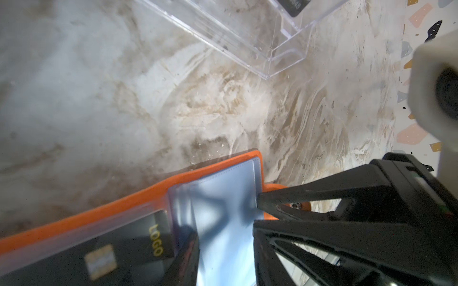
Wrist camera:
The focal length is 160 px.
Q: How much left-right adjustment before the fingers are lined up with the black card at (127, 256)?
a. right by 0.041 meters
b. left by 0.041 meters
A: b. left by 0.041 meters
